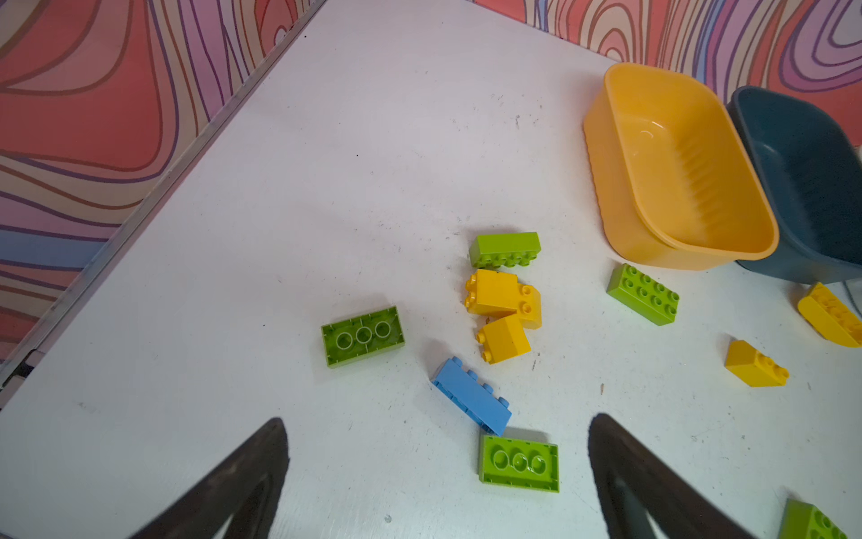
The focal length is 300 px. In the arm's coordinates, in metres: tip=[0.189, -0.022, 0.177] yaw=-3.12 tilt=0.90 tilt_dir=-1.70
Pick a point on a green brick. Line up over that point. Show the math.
Green brick: at (366, 335)
Going straight down, the gripper lands at: (392, 421)
Gap right in the picture: about -0.027 m
Gap up in the picture: about 0.064 m
Picture right, in the arm's axes = (cos(yaw), sin(yaw)) = (cos(-3.12), sin(-3.12)) = (-1.000, -0.022)
Picture up, in the arm's axes = (-sin(yaw), cos(yaw)) = (0.022, -1.000)
Move = gap right * picture right + gap up * picture up = -0.027 * (-1.000, -0.022) + 0.064 * (0.022, -1.000) = (0.028, -0.063) m
New position = tip + move = (0.189, -0.022) + (0.028, -0.063) = (0.217, -0.085) m
Length of the move = sqrt(0.028^2 + (-0.063)^2) = 0.069 m
Lined up already (within 0.02 m)? 0.069 >= 0.02, so no
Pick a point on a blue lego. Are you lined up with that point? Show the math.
Blue lego: at (471, 395)
Going straight down, the gripper lands at: (392, 421)
Gap right in the picture: about 0.058 m
Gap up in the picture: about 0.018 m
Picture right, in the arm's axes = (cos(yaw), sin(yaw)) = (cos(-3.12), sin(-3.12)) = (-1.000, -0.022)
Picture up, in the arm's axes = (-sin(yaw), cos(yaw)) = (0.022, -1.000)
Move = gap right * picture right + gap up * picture up = 0.058 * (-1.000, -0.022) + 0.018 * (0.022, -1.000) = (-0.058, -0.019) m
New position = tip + move = (0.189, -0.022) + (-0.058, -0.019) = (0.131, -0.041) m
Length of the move = sqrt((-0.058)^2 + (-0.019)^2) = 0.061 m
Lined up (within 0.02 m)? 0.061 >= 0.02, so no
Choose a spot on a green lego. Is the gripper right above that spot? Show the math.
Green lego: at (633, 287)
Going straight down, the gripper lands at: (392, 421)
Gap right in the picture: about 0.236 m
Gap up in the picture: about 0.113 m
Picture right, in the arm's axes = (cos(yaw), sin(yaw)) = (cos(-3.12), sin(-3.12)) = (-1.000, -0.022)
Picture up, in the arm's axes = (-sin(yaw), cos(yaw)) = (0.022, -1.000)
Move = gap right * picture right + gap up * picture up = 0.236 * (-1.000, -0.022) + 0.113 * (0.022, -1.000) = (-0.234, -0.118) m
New position = tip + move = (0.189, -0.022) + (-0.234, -0.118) = (-0.045, -0.140) m
Length of the move = sqrt((-0.234)^2 + (-0.118)^2) = 0.262 m
Lined up (within 0.02 m)? 0.262 >= 0.02, so no
